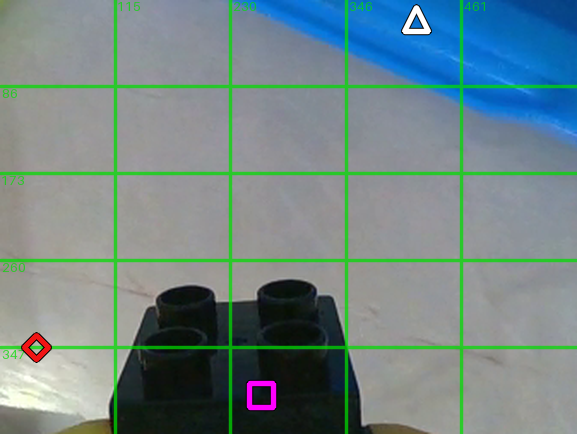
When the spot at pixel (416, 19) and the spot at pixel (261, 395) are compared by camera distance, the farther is the spot at pixel (416, 19).
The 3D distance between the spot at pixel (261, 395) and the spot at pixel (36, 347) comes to 0.124 m.
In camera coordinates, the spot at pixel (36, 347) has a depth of 0.186 m.
